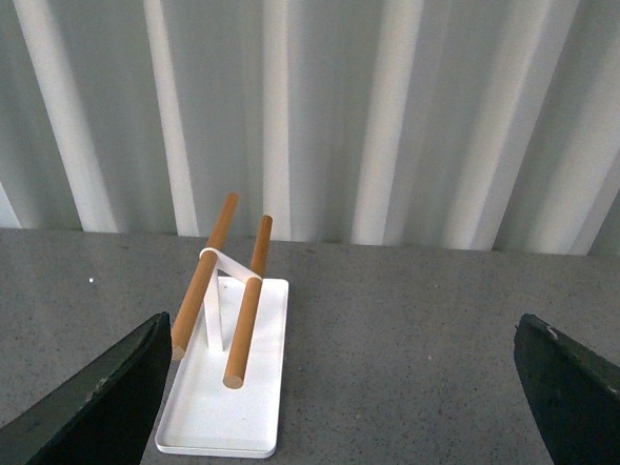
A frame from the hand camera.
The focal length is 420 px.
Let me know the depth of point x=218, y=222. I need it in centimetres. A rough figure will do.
43 cm.

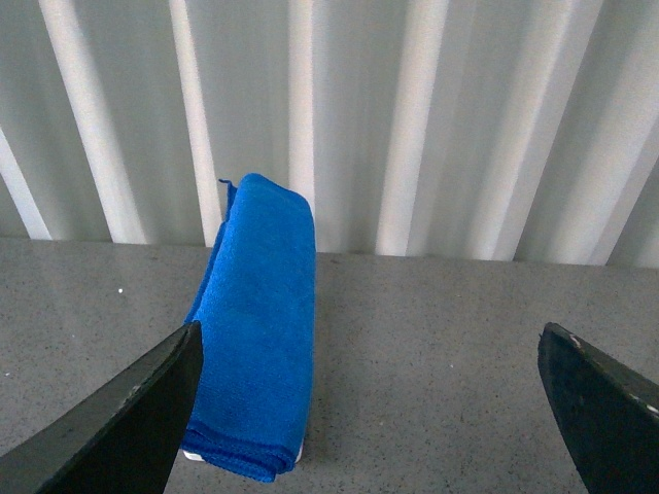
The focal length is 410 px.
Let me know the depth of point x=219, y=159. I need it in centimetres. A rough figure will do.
59 cm.

